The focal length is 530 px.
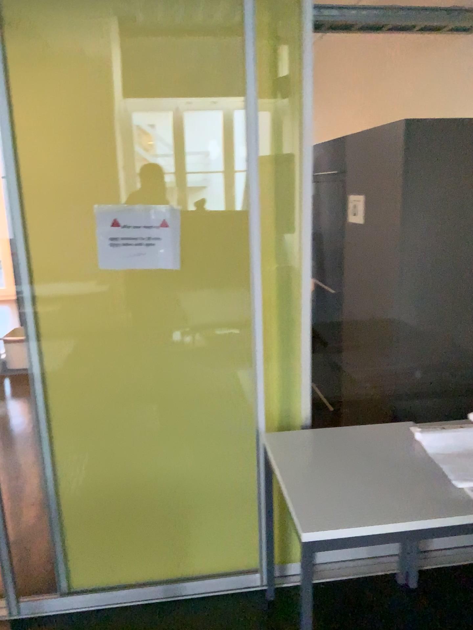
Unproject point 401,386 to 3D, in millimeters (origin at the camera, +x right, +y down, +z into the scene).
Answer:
(748, 353, 2371)

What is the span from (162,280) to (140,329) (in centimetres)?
20

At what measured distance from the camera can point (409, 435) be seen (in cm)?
190

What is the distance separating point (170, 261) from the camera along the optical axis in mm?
1906

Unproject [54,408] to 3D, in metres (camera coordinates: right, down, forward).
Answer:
(-0.69, 0.38, 1.99)

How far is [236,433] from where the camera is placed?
2117 mm

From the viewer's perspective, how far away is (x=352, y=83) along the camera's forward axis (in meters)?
4.22

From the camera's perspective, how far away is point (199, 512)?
217 centimetres

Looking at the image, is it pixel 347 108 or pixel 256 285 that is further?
pixel 347 108

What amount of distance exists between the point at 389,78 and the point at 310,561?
3094 millimetres

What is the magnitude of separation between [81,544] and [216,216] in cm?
142

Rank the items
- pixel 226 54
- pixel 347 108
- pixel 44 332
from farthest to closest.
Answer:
pixel 347 108 → pixel 44 332 → pixel 226 54

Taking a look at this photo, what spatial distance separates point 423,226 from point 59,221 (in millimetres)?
1442

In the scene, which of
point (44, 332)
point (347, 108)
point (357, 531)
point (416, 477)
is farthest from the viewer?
point (347, 108)

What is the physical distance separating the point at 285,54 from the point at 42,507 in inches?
93.6

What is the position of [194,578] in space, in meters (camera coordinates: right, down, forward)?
(-0.17, 1.15, 2.23)

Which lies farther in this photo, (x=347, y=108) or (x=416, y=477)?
(x=347, y=108)

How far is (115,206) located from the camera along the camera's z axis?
1.85 m

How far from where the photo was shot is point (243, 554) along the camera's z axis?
88.4 inches

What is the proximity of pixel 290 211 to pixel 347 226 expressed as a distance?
35.2 inches

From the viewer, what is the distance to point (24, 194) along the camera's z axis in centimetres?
181

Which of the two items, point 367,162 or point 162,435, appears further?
point 367,162

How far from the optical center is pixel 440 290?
2270 mm
